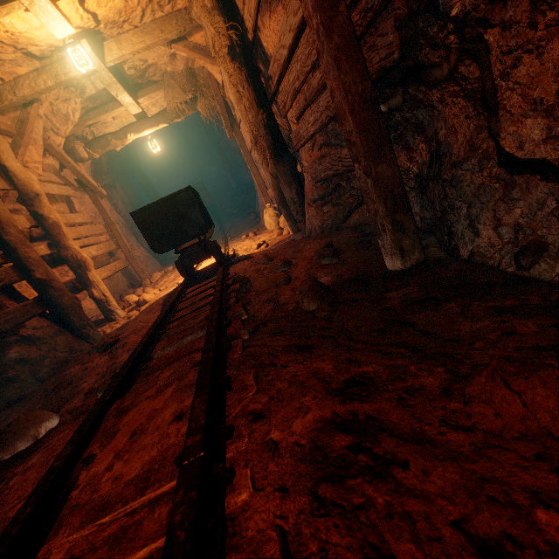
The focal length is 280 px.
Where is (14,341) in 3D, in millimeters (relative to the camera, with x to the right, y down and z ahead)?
(-3503, 814, 3693)

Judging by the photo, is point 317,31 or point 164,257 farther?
point 164,257

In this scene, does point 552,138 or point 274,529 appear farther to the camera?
point 552,138

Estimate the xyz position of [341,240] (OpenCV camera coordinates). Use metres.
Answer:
(0.78, -0.49, 3.55)

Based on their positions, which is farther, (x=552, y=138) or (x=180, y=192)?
(x=180, y=192)

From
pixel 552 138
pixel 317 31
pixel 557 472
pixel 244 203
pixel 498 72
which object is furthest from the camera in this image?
pixel 244 203

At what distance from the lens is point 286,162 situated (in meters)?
4.37

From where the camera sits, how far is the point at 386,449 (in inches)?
33.5

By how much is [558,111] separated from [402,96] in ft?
4.31

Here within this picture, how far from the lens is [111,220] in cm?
762

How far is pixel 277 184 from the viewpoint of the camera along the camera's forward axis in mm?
5492

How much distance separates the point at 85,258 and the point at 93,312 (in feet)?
6.44

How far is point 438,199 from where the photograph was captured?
85.6 inches

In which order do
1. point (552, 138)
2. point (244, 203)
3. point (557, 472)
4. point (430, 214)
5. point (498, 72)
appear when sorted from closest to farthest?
point (557, 472) → point (552, 138) → point (498, 72) → point (430, 214) → point (244, 203)

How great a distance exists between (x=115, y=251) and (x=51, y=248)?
108 inches

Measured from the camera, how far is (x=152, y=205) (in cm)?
438

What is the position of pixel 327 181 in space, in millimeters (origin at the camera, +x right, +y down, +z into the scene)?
(669, -1381, 3928)

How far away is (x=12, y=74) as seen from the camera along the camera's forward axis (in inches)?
190

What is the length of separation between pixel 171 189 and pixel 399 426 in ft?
66.2

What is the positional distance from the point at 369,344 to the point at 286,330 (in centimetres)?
78

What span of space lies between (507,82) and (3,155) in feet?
22.0

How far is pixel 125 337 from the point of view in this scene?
3438 mm

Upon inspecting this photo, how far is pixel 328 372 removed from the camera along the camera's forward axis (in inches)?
53.1
